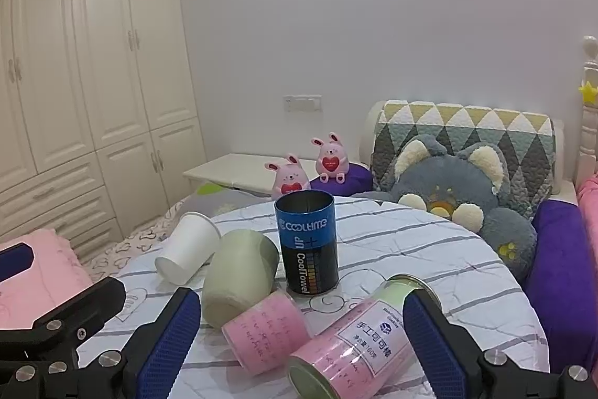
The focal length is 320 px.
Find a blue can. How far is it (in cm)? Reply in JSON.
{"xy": [299, 230], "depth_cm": 33.7}
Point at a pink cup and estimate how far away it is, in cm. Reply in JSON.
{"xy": [267, 332], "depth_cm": 26.4}
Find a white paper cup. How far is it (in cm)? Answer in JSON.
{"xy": [196, 237], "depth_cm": 43.0}
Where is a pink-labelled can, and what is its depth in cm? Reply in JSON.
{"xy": [342, 367], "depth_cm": 20.3}
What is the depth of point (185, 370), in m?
0.279
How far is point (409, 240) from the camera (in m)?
0.448
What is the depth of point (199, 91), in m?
2.054
